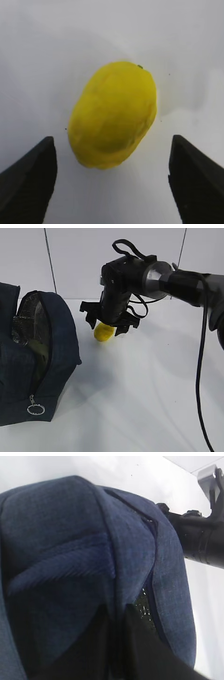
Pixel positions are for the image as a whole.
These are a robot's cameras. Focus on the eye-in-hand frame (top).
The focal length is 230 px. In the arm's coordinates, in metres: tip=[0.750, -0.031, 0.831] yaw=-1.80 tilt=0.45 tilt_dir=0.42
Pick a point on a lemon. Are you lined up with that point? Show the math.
Lemon: pixel (113, 114)
Where the gripper would land: (113, 148)
Gap right in the picture ~ 0.001 m
Gap up in the picture ~ 0.019 m
Picture right, in the arm's axes = (cos(yaw), sin(yaw)) = (cos(-1.80), sin(-1.80)) = (-0.227, -0.974)
Picture up, in the arm's axes = (-sin(yaw), cos(yaw)) = (0.974, -0.227)
Move = gap right * picture right + gap up * picture up = 0.001 * (-0.227, -0.974) + 0.019 * (0.974, -0.227) = (0.018, -0.005) m
New position = tip + move = (0.750, -0.031) + (0.018, -0.005) = (0.768, -0.036) m
Length of the move = sqrt(0.018**2 + (-0.005)**2) = 0.019 m
Lined up (within 0.02 m)? 0.019 < 0.02, so yes
